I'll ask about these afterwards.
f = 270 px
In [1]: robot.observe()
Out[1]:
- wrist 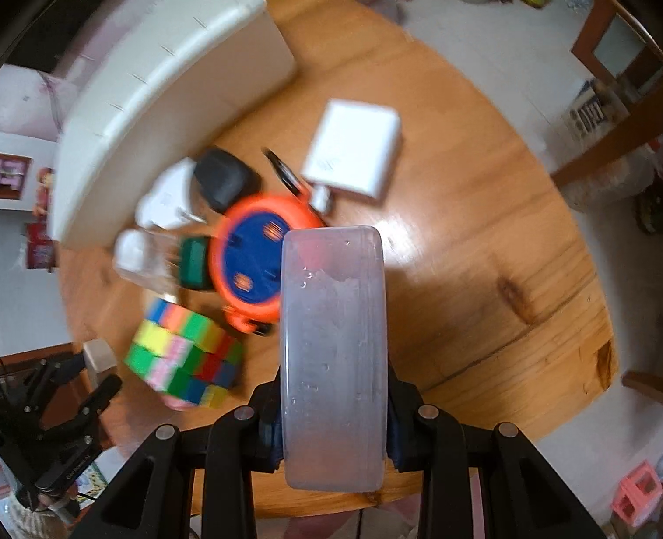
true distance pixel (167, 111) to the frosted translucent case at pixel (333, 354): 20 centimeters.
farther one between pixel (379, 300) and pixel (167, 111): Pixel (167, 111).
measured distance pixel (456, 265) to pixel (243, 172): 16 centimeters.
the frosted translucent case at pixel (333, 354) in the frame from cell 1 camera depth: 8 centimeters.
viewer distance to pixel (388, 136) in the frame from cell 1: 15 centimeters.
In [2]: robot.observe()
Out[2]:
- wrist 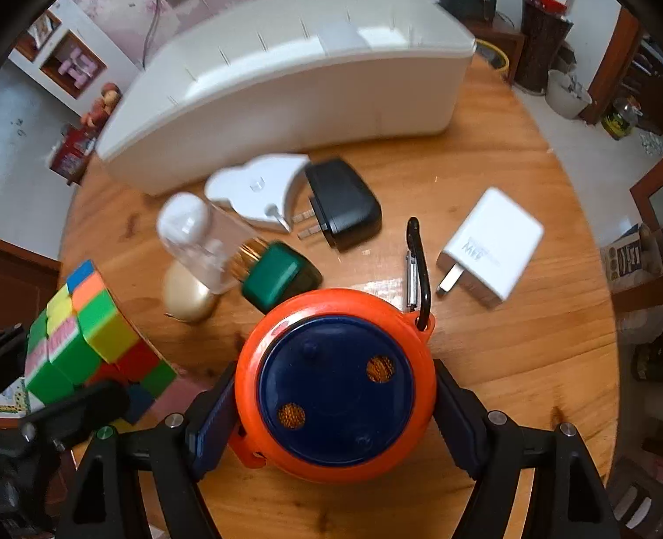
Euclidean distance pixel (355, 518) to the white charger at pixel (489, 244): 19 centimeters.
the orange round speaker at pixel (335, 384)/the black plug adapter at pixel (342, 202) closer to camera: The orange round speaker.
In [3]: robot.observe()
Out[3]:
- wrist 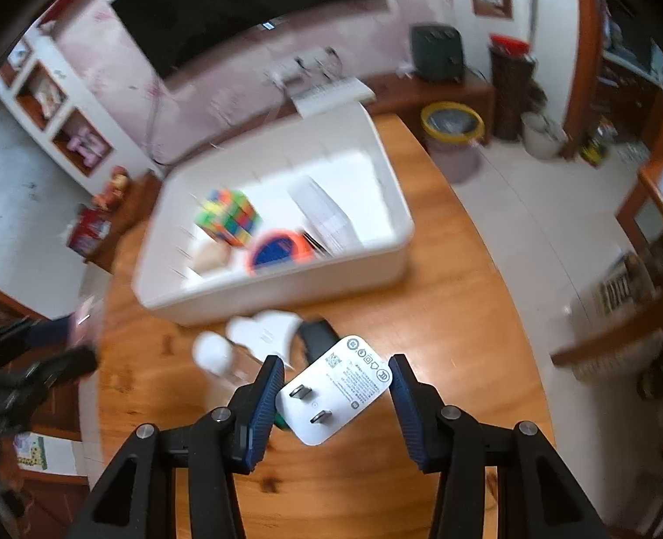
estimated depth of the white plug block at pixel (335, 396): 10 centimeters.
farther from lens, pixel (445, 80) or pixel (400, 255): Pixel (445, 80).
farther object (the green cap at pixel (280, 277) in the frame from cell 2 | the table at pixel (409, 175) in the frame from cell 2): The table.
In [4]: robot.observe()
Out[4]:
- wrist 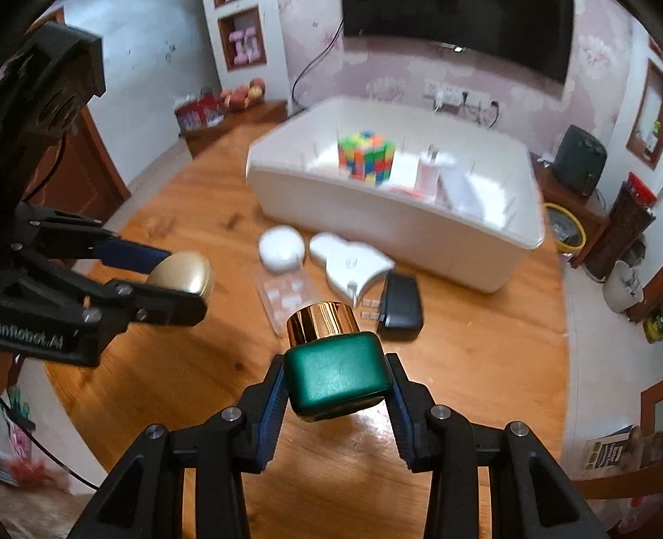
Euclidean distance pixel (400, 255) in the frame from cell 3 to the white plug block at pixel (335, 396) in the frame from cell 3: 15 centimeters.
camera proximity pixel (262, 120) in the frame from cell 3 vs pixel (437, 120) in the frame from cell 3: Pixel (437, 120) in the frame from cell 3.
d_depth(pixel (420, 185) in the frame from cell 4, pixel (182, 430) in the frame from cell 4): 26 centimeters.
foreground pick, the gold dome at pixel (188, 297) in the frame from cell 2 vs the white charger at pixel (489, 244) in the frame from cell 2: The white charger.
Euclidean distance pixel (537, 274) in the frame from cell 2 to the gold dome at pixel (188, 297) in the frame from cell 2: 24 centimeters.
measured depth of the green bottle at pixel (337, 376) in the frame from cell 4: 8 centimeters.
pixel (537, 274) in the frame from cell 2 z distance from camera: 14 centimeters.
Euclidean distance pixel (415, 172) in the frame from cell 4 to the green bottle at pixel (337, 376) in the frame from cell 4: 36 centimeters.
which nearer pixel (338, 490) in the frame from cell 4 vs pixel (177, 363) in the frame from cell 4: Pixel (338, 490) in the frame from cell 4.
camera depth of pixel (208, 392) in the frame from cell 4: 20 centimeters.
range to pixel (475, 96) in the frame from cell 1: 15 centimeters.
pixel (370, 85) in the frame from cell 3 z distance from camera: 108 centimeters.
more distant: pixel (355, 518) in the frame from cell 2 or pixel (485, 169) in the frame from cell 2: Pixel (485, 169) in the frame from cell 2.
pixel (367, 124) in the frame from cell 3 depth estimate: 30 centimeters.
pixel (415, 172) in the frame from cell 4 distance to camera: 37 centimeters.
